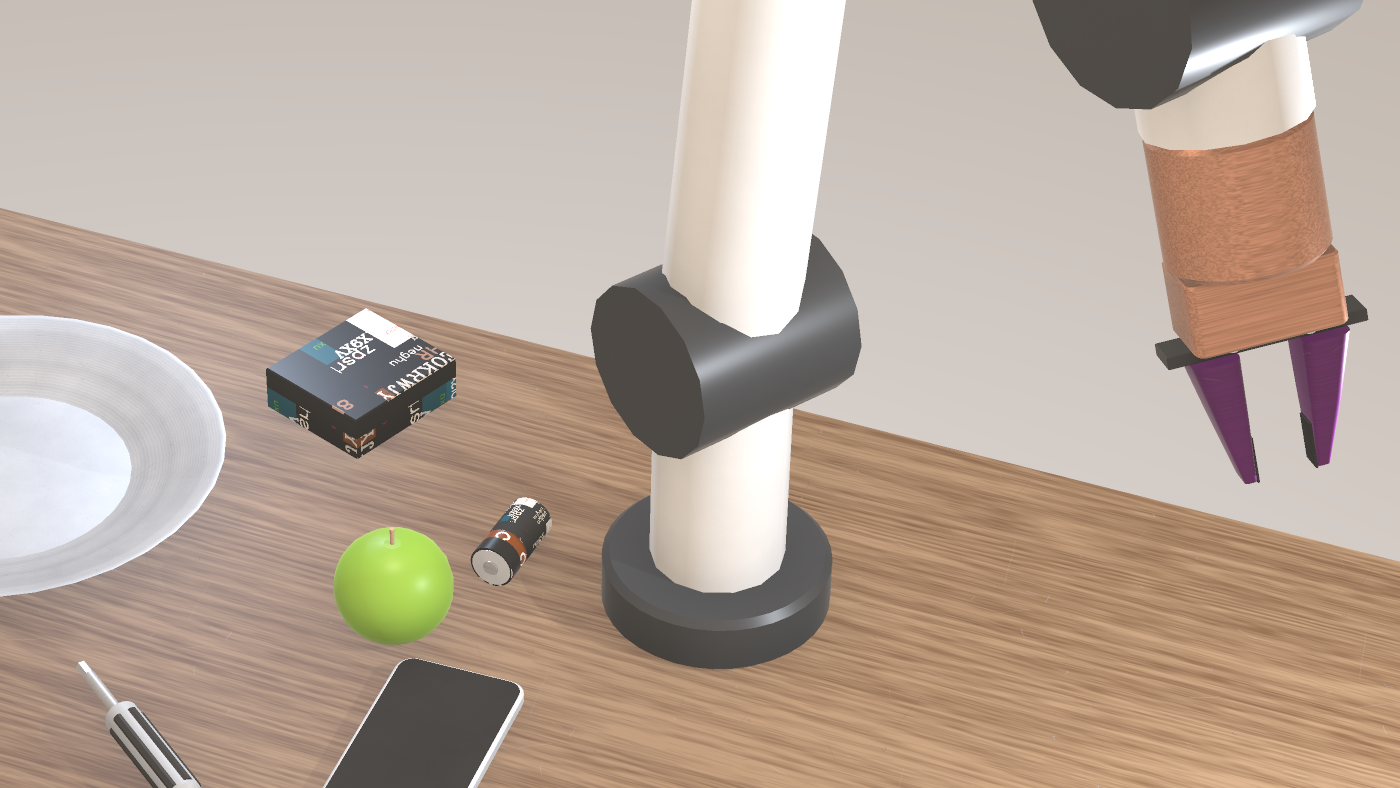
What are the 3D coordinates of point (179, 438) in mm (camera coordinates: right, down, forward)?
(-300, 26, 2109)

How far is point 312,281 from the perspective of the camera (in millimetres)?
3708

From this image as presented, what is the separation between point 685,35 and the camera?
4102 mm

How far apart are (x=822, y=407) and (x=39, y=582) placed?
64.71 inches

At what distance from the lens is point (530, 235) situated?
3783 mm

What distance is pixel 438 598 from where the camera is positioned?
1967 mm

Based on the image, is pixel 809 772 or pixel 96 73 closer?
pixel 809 772

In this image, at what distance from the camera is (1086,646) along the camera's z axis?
6.586ft

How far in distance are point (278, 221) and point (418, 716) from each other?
75.18 inches

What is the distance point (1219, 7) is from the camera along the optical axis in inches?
57.26

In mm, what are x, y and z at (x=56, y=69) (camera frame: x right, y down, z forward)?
(-705, -355, 4010)

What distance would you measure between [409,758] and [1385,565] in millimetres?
570

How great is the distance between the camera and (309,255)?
12.283 feet

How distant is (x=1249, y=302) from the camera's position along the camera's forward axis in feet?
5.048

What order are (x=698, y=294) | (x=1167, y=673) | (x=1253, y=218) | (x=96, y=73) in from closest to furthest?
(x=1253, y=218)
(x=698, y=294)
(x=1167, y=673)
(x=96, y=73)

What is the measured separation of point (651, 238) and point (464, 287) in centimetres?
21.1
